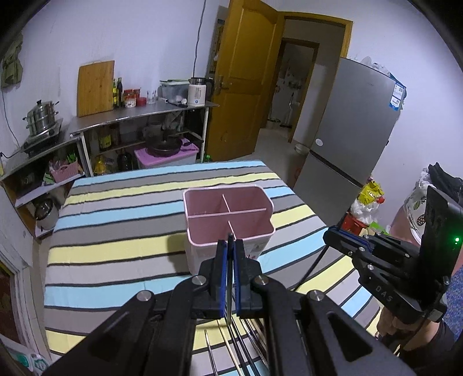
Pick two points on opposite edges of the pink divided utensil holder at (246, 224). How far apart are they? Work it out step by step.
Real size ≈ 15.1 cm
Opposite edges: (186, 231), (273, 226)
Apparent size = √((273 - 186)² + (231 - 226)²) = 87 px
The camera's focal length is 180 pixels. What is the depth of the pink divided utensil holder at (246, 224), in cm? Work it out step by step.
Depth = focal length · real size / apparent size = 180 · 15.1 / 87 = 31.2 cm
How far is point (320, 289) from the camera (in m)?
0.322
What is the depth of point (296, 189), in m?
1.403
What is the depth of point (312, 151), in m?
1.165
